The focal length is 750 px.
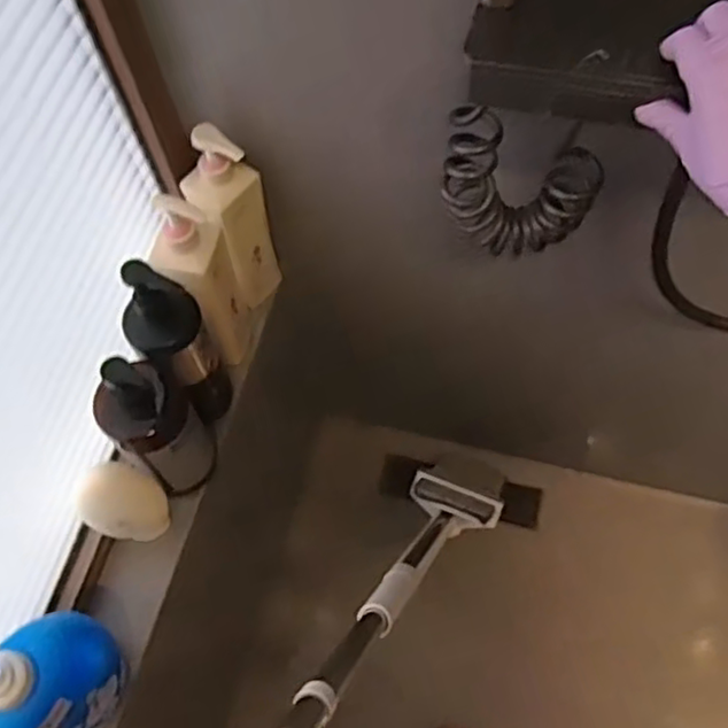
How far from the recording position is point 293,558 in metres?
1.392

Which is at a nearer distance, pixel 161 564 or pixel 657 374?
pixel 161 564

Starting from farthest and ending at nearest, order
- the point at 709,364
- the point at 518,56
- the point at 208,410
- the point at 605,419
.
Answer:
the point at 605,419 → the point at 709,364 → the point at 208,410 → the point at 518,56

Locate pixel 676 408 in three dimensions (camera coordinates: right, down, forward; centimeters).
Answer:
(56.6, 8.1, 137.8)

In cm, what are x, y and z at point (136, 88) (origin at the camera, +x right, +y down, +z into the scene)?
(-22.5, -27.1, 73.7)

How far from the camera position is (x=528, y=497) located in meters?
1.475

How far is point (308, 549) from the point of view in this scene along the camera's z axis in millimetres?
1407

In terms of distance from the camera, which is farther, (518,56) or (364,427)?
(364,427)

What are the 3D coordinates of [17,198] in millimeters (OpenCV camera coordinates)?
(-292, -140, 624)

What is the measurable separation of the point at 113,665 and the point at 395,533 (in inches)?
31.04

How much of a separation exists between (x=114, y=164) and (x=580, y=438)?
1055mm

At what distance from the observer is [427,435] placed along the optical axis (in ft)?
4.902

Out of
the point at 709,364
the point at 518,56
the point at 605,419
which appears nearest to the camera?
the point at 518,56

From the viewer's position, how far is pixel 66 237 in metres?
0.707

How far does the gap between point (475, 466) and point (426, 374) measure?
0.214 metres

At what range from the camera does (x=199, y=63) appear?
0.835 meters

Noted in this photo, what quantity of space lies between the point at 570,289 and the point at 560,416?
0.284 metres

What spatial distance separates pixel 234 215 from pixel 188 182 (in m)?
0.063

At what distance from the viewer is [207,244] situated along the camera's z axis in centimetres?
80.4

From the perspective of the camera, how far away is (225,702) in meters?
1.194

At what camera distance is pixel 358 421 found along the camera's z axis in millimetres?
1457

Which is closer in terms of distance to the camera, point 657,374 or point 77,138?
point 77,138

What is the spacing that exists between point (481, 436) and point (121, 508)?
88.1cm
